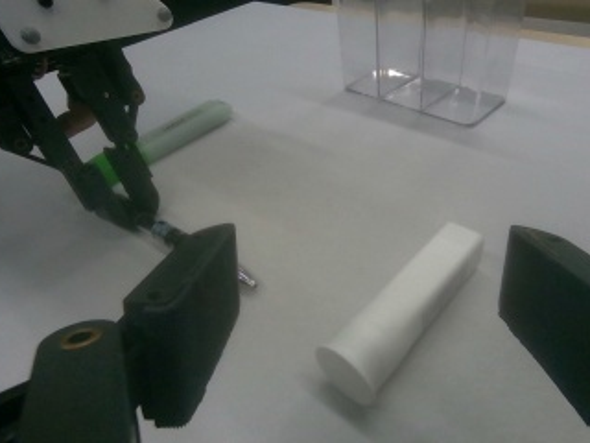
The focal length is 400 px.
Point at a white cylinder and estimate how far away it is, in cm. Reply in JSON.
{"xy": [404, 307], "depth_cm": 15.4}
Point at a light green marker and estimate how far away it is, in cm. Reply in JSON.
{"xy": [172, 135], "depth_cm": 30.1}
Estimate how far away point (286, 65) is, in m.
0.417
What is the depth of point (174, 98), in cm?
37.8
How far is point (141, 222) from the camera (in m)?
0.235
